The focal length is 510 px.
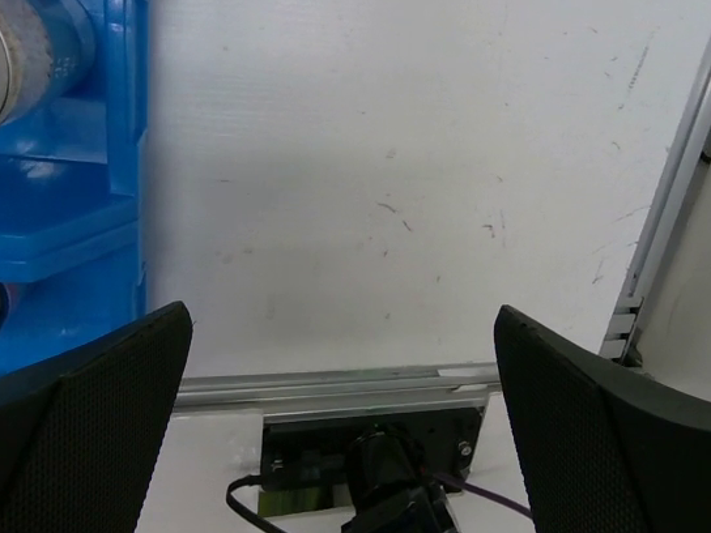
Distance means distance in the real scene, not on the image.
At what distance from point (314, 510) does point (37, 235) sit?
372 mm

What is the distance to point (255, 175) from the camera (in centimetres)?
33.4

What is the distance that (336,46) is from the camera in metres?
0.310

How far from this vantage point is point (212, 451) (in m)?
0.419

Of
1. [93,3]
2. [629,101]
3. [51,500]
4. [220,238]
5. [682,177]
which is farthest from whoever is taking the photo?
[682,177]

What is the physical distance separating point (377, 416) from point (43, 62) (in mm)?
355

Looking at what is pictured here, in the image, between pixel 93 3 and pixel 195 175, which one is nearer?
pixel 93 3

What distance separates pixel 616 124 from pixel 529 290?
0.477 feet

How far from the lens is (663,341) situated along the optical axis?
0.521 metres

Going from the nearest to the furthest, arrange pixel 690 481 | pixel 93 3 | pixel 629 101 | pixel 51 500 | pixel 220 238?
pixel 690 481, pixel 51 500, pixel 93 3, pixel 220 238, pixel 629 101

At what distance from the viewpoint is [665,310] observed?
0.515 metres

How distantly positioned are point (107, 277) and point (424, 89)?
0.225 metres

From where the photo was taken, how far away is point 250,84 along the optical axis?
0.309 meters

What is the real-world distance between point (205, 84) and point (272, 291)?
14.8cm

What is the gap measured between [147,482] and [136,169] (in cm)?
18.6

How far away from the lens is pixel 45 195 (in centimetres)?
25.4

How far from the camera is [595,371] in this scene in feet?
0.310

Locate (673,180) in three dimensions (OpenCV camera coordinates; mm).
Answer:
(276, -74, 436)

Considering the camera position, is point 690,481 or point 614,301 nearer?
point 690,481

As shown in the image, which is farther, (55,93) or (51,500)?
(55,93)

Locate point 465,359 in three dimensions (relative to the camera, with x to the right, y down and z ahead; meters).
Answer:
(0.096, 0.081, 0.446)

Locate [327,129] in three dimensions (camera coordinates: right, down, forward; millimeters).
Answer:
(-18, -89, 332)

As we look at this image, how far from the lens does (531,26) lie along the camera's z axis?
332 millimetres
